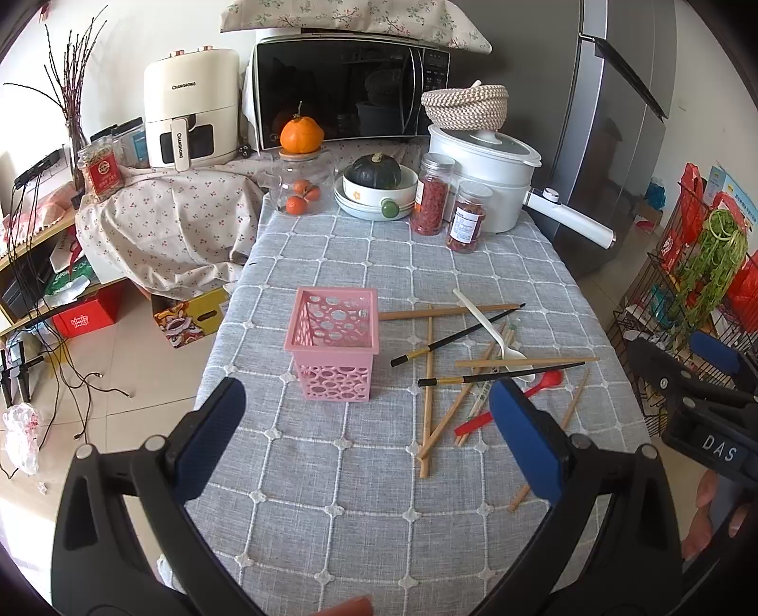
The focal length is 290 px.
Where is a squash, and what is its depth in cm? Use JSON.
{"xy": [377, 169], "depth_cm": 50.9}
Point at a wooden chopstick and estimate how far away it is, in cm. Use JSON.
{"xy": [522, 494], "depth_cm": 21.0}
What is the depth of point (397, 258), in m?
0.473
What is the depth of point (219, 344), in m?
0.338
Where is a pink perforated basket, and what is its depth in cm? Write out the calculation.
Pixel: (332, 332)
Edges: (331, 288), (331, 400)
Size in pixels = 400 - 288 = 112 px
Real size ~ 11.5 cm
Distance from the camera = focal length * real size / size in pixels = 290 * 11.5 / 112 = 29.8 cm
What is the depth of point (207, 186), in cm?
53.3
